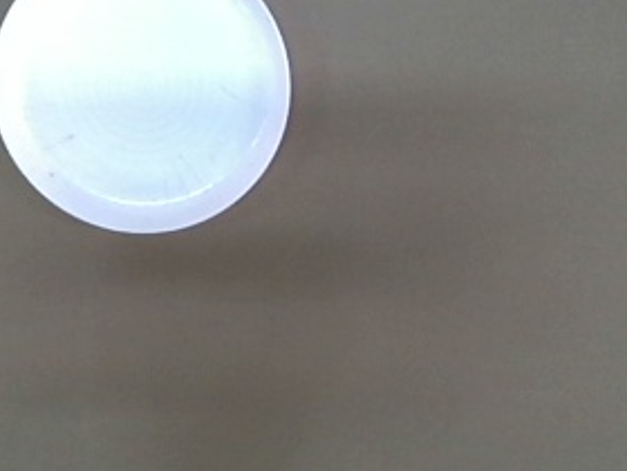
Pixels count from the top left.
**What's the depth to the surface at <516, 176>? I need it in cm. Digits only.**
58.4

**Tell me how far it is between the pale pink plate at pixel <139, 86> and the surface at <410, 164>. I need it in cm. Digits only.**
18.3

